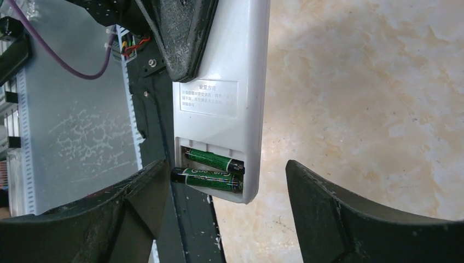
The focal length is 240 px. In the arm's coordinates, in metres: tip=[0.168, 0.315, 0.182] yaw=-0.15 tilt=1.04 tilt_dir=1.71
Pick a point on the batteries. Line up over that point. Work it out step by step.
Batteries: at (214, 160)
Where the gripper would land: (225, 165)
Error right in the image ≈ 0.003 m
Error up in the image ≈ 0.002 m
Image right, in the arm's axes = (cos(yaw), sin(yaw)) = (cos(-0.15), sin(-0.15)) = (0.989, -0.149)
Image up, in the arm's axes = (-sin(yaw), cos(yaw)) = (0.149, 0.989)
Move = error right · image right + error up · image up = 0.003 · (0.989, -0.149) + 0.002 · (0.149, 0.989) = (0.003, 0.002) m
Target = tip + move = (0.168, 0.315) + (0.003, 0.002) = (0.171, 0.317) m
Length of the move = √(0.003² + 0.002²) = 0.004 m
Lined up before moving (within 0.02 m)? 0.004 < 0.02, so yes
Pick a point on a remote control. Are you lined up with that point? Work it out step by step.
Remote control: at (230, 60)
Where the gripper would land: (225, 165)
Error right in the image ≈ 0.021 m
Error up in the image ≈ 0.050 m
Image right, in the arm's axes = (cos(yaw), sin(yaw)) = (cos(-0.15), sin(-0.15)) = (0.989, -0.149)
Image up, in the arm's axes = (-sin(yaw), cos(yaw)) = (0.149, 0.989)
Move = error right · image right + error up · image up = 0.021 · (0.989, -0.149) + 0.050 · (0.149, 0.989) = (0.028, 0.046) m
Target = tip + move = (0.168, 0.315) + (0.028, 0.046) = (0.196, 0.361) m
Length of the move = √(0.028² + 0.046²) = 0.054 m
Lined up (within 0.02 m)? 0.054 ≥ 0.02, so no
